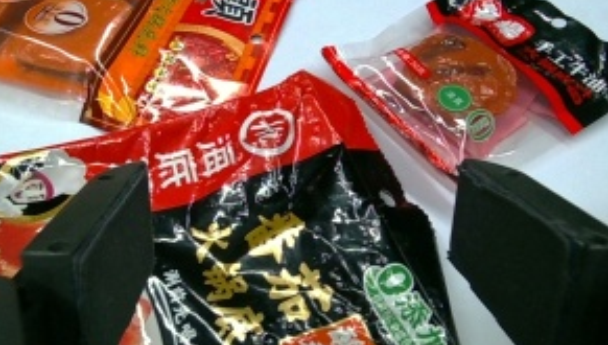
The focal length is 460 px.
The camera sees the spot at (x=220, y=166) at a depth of 0.201 m.
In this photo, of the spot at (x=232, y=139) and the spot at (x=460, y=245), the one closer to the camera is the spot at (x=460, y=245).
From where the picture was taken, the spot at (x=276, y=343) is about 0.163 m away.
